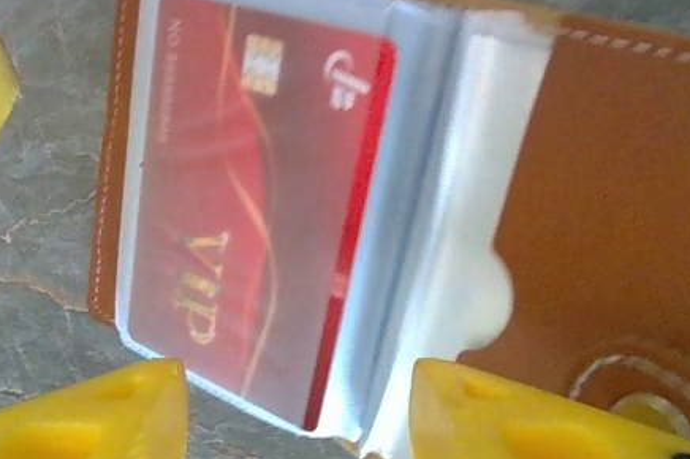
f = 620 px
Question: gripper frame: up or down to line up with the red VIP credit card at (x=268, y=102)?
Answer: up

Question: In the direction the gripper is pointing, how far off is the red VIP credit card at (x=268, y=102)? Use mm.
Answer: 46 mm

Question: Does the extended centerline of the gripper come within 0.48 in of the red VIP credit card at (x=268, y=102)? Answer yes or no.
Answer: no

